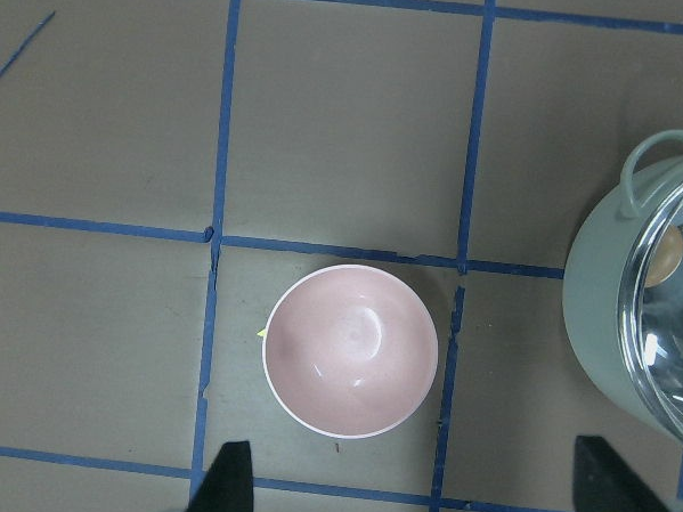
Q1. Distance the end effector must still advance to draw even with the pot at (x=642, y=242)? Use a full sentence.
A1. Only counting the approach direction, the pot at (x=642, y=242) is forward of the fingertip plane by 22.4 centimeters.

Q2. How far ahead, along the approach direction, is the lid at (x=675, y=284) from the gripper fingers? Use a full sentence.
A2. Along the tool axis, the lid at (x=675, y=284) sits beyond the tool tip by 30.6 centimeters.

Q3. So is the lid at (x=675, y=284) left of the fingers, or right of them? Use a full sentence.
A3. Horizontally, the lid at (x=675, y=284) is offset from the gripper to the right.

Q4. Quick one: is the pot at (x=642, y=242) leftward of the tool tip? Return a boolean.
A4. false

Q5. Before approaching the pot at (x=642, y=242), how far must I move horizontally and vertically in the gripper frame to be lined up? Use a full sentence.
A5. To line the gripper up with the pot at (x=642, y=242) in its own frame, it should move 18.5 centimeters right and 5.0 centimeters up.

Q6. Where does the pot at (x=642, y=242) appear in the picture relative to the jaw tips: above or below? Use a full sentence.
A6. In the picture, the pot at (x=642, y=242) is above the jaw tips.

